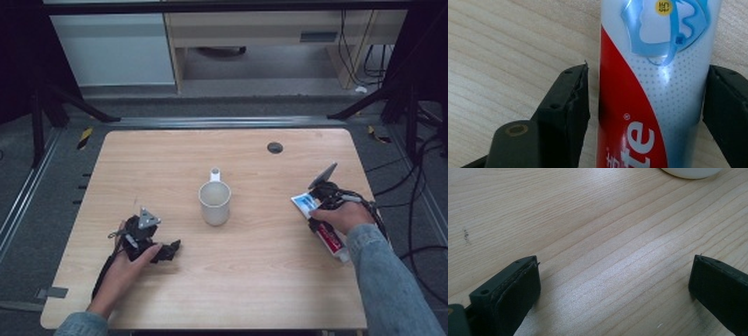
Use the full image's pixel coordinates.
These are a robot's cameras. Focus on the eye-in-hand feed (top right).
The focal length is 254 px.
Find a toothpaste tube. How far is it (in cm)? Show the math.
Position in the image: (652, 72)
Edges: (600, 65), (707, 69)
Apparent span = √((707 − 600)² + (69 − 65)²) = 107 px
Physical span ≈ 3.4 cm
Depth = focal length × physical span ÷ apparent span = 254 × 3.4 ÷ 107 = 8.1 cm
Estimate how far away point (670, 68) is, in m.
0.087
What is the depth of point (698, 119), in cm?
8.5
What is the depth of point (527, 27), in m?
0.111
